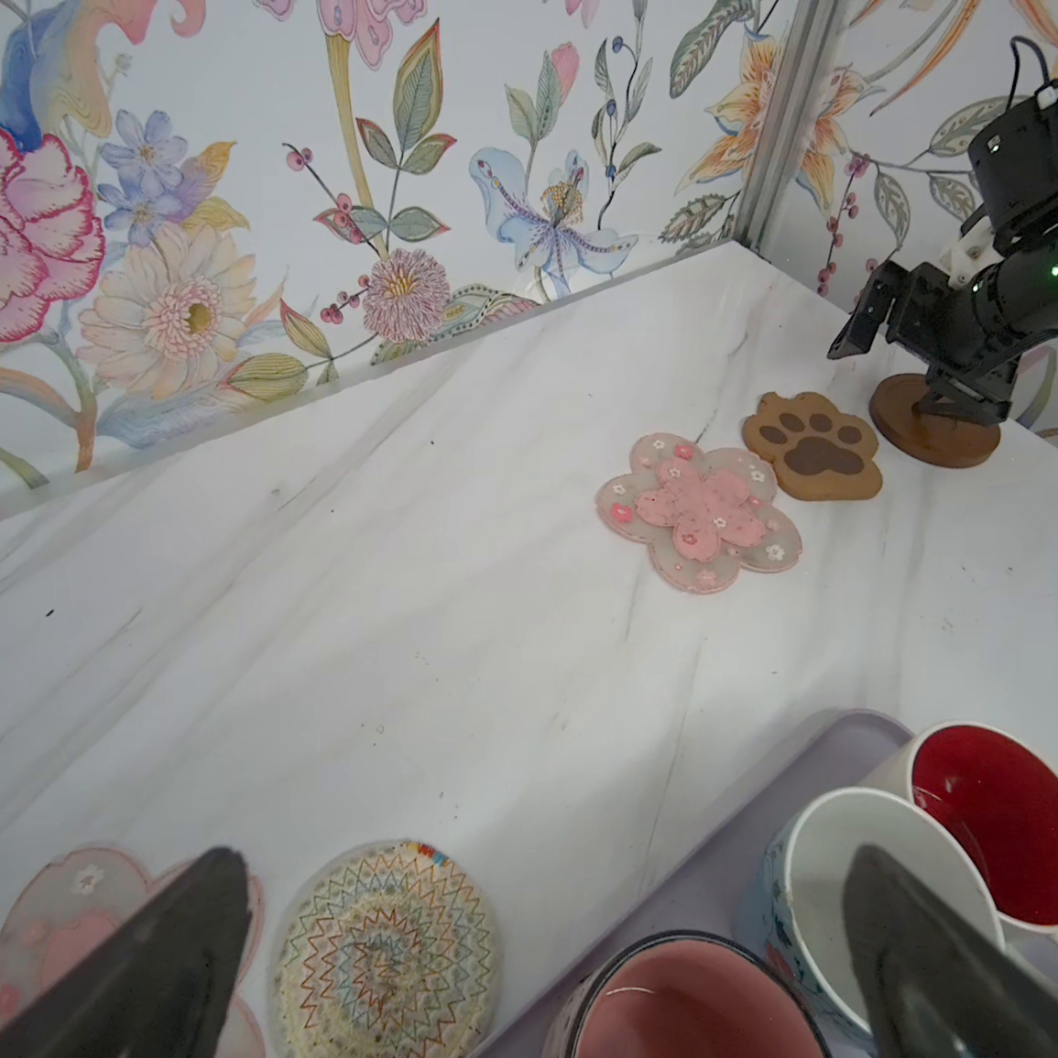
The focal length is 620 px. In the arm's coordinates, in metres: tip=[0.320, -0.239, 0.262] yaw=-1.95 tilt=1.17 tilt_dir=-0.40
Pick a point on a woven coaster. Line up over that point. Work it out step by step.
Woven coaster: pixel (384, 963)
Spot straight below the gripper: (512, 1028)
Offset right in the image ≈ -0.062 m
Offset up in the image ≈ 0.024 m
Image right, in the arm's axes = (cos(yaw), sin(yaw)) = (cos(-1.95), sin(-1.95)) = (-0.370, -0.929)
Image up, in the arm's axes = (-sin(yaw), cos(yaw)) = (0.929, -0.370)
Move = offset right × image right + offset up × image up = -0.062 × (-0.370, -0.929) + 0.024 × (0.929, -0.370) = (0.045, 0.049) m
Goal = tip + move = (0.320, -0.239) + (0.045, 0.049) = (0.365, -0.190) m
Distance to move = √(0.045² + 0.049²) = 0.067 m
Lined up to begin with (within 0.02 m)? 0.067 ≥ 0.02, so no
